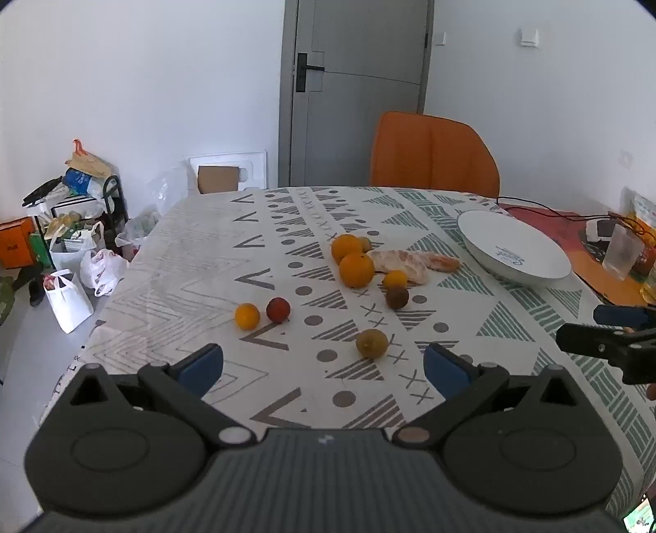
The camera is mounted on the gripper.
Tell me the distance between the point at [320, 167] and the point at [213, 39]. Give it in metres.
About 1.01 meters.

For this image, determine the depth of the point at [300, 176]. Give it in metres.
About 1.77 meters.

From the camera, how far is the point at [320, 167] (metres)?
About 1.76 meters.

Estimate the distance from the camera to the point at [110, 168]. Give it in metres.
About 1.43 meters.

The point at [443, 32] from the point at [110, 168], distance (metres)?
About 2.14 meters.

